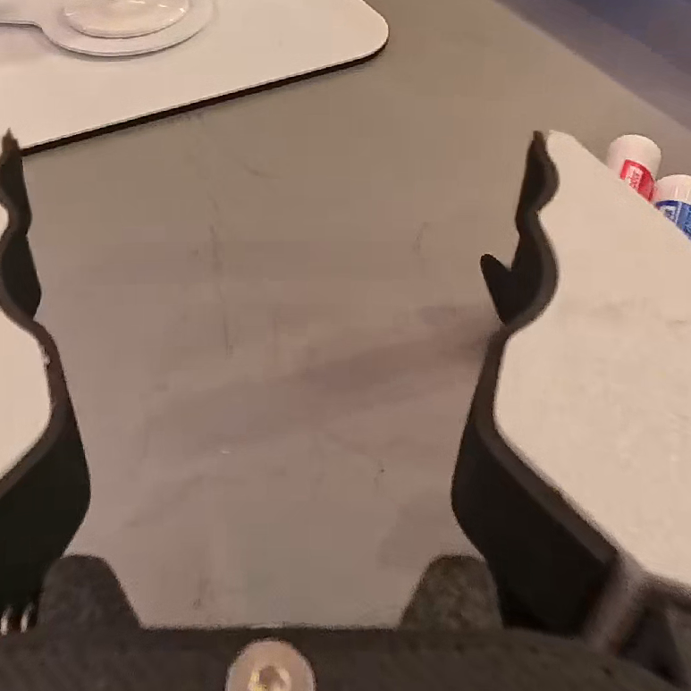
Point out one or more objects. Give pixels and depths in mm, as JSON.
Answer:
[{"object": "white document stand", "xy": [132, 36], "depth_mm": 303}]

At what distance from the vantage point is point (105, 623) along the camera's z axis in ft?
0.201

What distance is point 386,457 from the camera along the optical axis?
0.674 feet

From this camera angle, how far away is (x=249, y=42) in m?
0.314

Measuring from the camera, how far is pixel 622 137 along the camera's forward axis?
0.266 metres
